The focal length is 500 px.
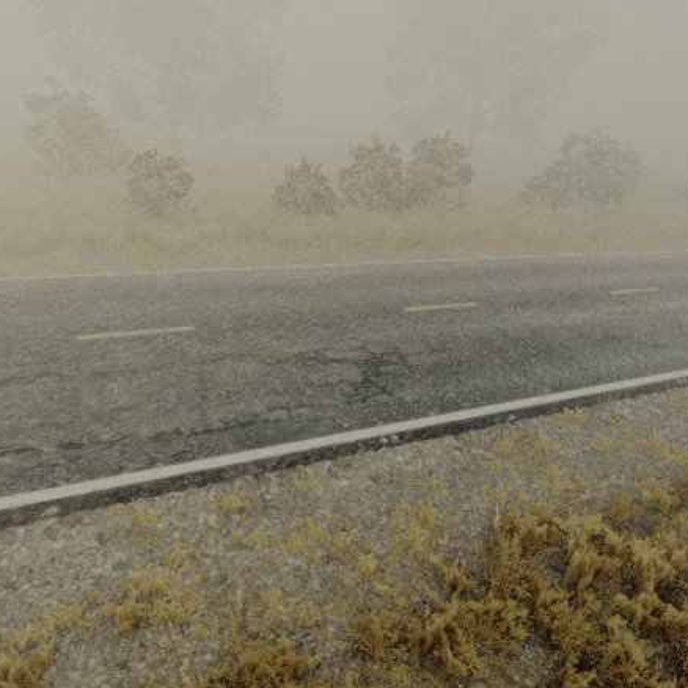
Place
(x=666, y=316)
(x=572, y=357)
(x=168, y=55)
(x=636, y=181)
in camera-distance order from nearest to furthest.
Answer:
(x=572, y=357), (x=666, y=316), (x=168, y=55), (x=636, y=181)

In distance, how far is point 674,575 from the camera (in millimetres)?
4651

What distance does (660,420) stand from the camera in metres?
7.48

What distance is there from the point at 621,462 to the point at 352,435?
368cm

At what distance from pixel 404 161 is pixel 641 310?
28.0m

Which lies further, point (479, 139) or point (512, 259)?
point (479, 139)

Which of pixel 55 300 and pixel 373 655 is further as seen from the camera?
pixel 55 300

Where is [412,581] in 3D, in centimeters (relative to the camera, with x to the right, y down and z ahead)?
(66, 230, 461)

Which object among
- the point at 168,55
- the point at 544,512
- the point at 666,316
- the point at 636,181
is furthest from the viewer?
the point at 636,181

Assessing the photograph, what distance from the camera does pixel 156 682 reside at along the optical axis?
373 cm

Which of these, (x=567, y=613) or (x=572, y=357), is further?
(x=572, y=357)

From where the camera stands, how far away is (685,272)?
14.7 meters

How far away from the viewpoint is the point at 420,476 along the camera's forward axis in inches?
237

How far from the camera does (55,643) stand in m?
4.01

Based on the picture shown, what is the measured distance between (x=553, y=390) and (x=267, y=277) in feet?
22.7

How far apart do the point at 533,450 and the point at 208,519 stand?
4223 millimetres

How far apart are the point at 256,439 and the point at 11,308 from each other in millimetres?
5844

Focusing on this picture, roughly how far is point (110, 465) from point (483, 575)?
421 cm

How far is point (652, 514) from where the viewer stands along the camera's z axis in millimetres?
5549

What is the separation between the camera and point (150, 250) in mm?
13887

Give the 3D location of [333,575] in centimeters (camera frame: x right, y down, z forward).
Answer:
(-9, 221, 461)

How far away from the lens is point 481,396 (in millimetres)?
7524
